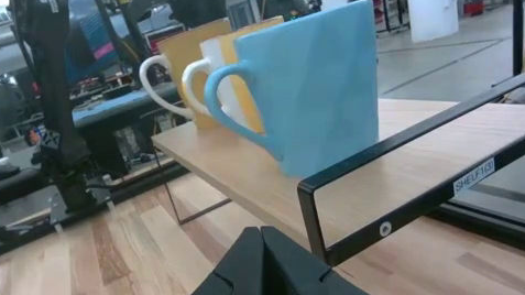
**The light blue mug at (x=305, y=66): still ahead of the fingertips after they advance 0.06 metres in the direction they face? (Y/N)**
Y

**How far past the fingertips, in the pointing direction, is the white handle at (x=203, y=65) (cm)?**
26.7 centimetres

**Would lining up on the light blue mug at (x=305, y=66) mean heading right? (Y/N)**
Y

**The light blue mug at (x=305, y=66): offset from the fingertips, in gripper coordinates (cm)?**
right: 3.6 centimetres / up: 4.4 centimetres / forward: 11.4 centimetres

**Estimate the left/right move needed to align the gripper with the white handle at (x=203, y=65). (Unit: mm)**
left: 29 millimetres

